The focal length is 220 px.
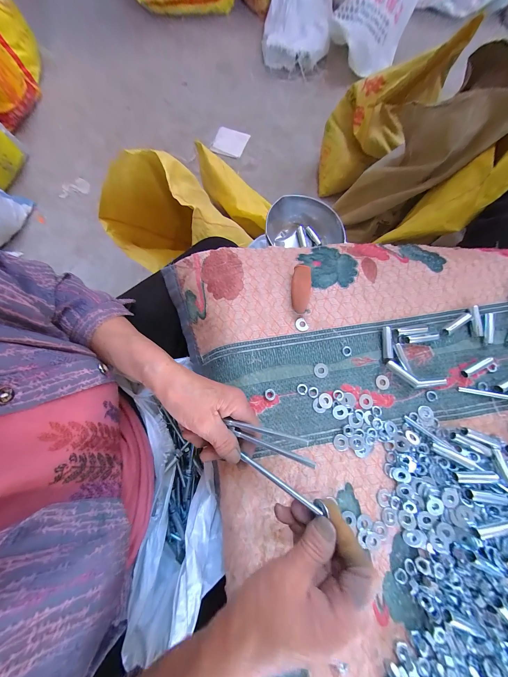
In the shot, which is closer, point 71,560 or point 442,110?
point 71,560

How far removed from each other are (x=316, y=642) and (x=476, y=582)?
8.56 inches

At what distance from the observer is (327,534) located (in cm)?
17.9

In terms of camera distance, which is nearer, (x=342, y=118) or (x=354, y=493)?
(x=354, y=493)

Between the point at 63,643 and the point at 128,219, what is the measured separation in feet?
2.282

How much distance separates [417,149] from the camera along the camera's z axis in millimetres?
590

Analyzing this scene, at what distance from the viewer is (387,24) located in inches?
41.77

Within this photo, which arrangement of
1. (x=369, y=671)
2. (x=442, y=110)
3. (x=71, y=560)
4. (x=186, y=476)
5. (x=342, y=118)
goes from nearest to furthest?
(x=71, y=560) → (x=369, y=671) → (x=186, y=476) → (x=442, y=110) → (x=342, y=118)

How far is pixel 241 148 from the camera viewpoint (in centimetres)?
90.0

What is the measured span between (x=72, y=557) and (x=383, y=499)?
305mm

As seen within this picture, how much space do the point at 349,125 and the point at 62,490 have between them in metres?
1.208

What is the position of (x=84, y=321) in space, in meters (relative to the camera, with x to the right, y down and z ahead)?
(-0.191, -0.019, 0.253)

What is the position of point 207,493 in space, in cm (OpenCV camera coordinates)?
(-6.5, 21.6, 31.2)

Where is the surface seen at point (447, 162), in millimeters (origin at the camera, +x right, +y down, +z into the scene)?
(451, -410, 520)

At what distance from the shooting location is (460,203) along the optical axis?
48.9 centimetres

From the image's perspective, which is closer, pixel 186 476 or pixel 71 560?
pixel 71 560

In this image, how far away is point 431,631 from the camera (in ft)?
0.754

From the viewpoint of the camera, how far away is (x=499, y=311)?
12.32 inches

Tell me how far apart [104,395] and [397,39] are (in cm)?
218.4

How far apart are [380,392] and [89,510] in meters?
0.336

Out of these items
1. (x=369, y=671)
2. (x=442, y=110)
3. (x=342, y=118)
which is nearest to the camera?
(x=369, y=671)

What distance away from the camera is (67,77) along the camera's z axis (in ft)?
2.952

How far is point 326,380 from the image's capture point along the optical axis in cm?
29.3
